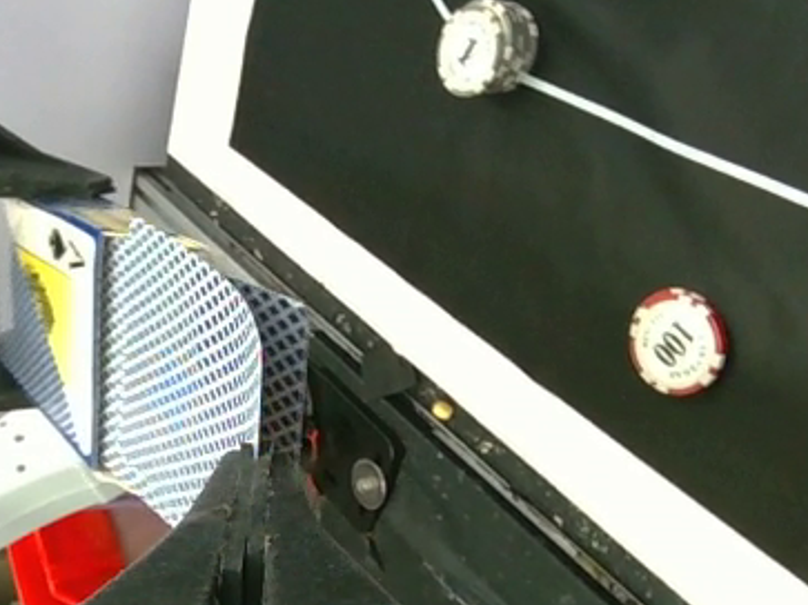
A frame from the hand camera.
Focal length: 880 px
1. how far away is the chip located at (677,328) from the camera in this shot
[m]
The camera is 0.340 metres from the chip located at (677,328).
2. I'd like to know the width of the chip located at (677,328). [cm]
Around 3.8 centimetres across.
